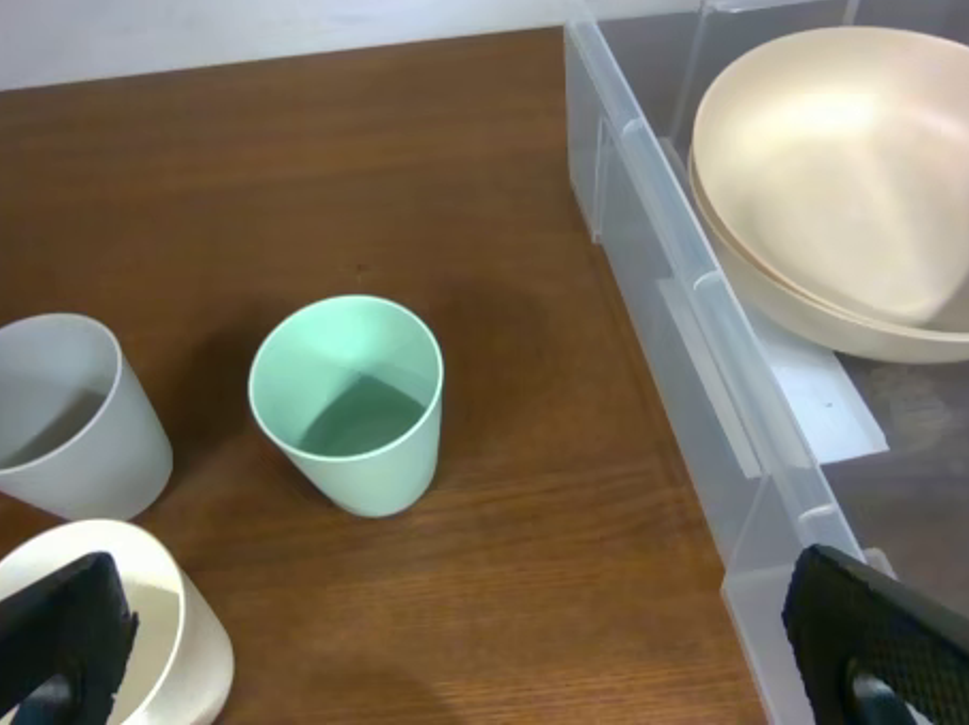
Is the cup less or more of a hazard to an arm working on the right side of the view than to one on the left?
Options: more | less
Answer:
less
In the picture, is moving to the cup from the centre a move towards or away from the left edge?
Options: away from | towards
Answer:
towards
